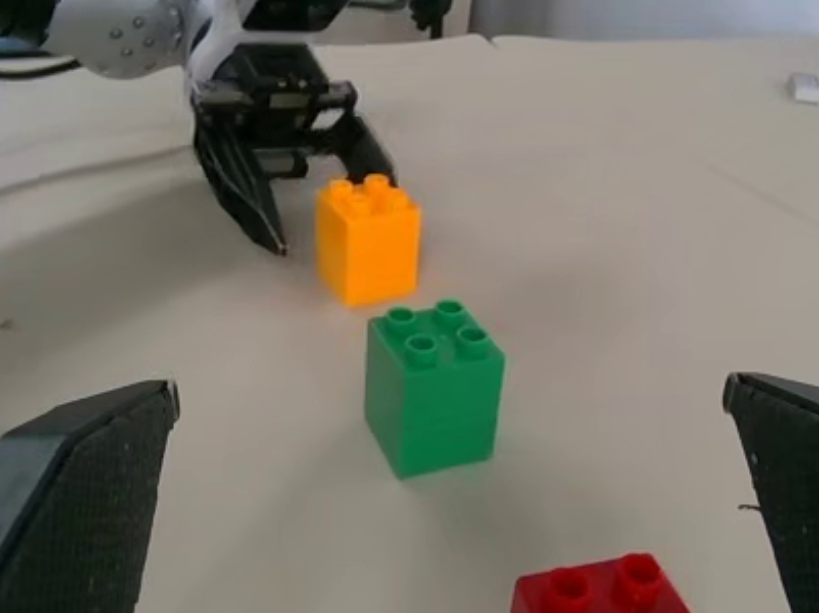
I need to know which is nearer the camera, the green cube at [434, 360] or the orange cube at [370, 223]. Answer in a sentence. The green cube is the nearer one.
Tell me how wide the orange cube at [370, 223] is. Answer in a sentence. That'd be about 4.1cm.
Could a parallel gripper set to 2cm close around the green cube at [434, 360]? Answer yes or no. No.
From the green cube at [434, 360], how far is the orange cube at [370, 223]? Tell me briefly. ~9.8cm
